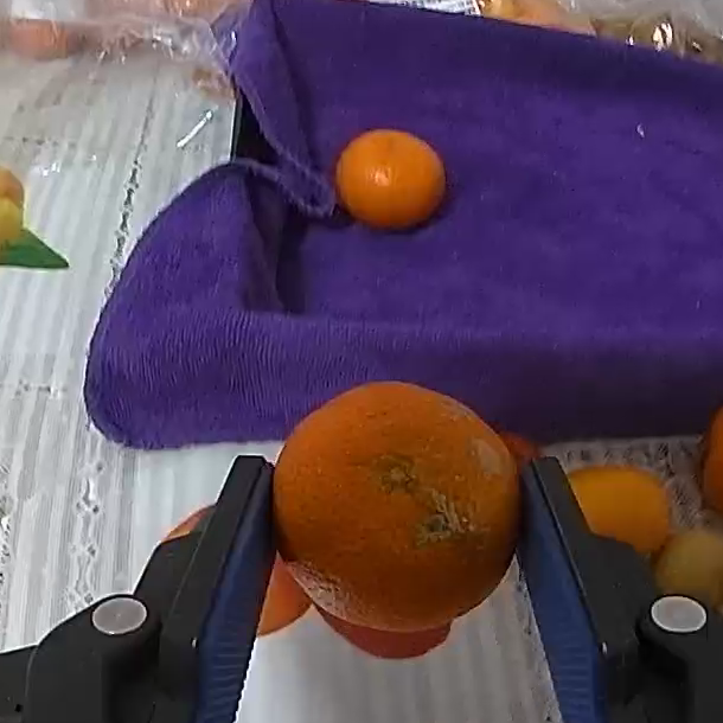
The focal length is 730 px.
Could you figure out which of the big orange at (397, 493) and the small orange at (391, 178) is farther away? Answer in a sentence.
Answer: Of the pair the big orange at (397, 493) and the small orange at (391, 178), the one farther out is the small orange.
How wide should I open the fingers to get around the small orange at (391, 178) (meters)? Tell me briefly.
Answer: The small orange at (391, 178) is roughly 0.040m across.
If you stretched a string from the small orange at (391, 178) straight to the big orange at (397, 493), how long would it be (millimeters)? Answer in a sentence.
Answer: The distance of the small orange at (391, 178) from the big orange at (397, 493) is about 171mm.
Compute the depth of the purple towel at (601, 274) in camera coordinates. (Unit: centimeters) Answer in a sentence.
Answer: The estimated depth of the purple towel at (601, 274) from the camera is 28.3cm.
